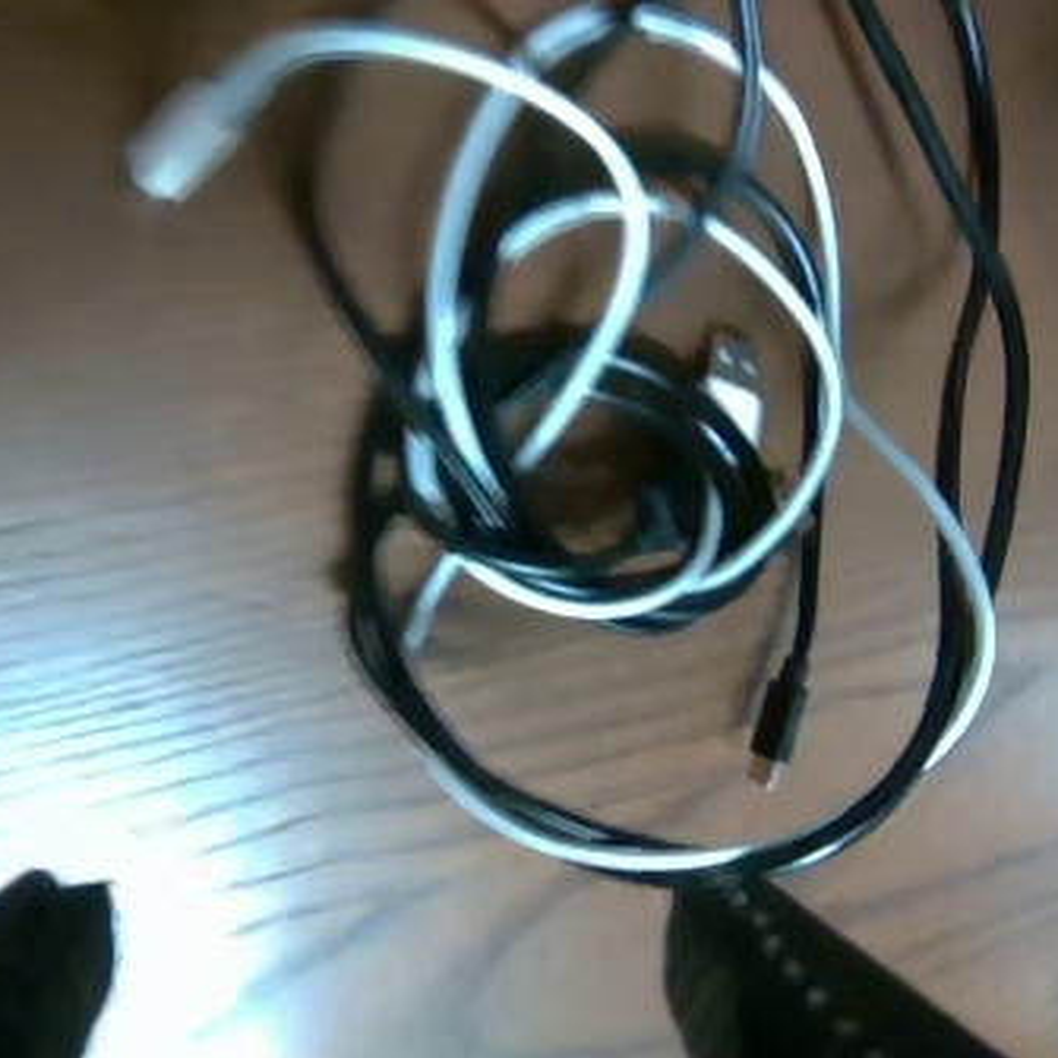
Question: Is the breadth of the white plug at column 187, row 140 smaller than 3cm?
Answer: yes

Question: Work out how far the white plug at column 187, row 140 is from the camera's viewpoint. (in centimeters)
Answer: Roughly 17.2cm from the viewpoint.

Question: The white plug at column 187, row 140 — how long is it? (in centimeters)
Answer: 1.8cm or so.

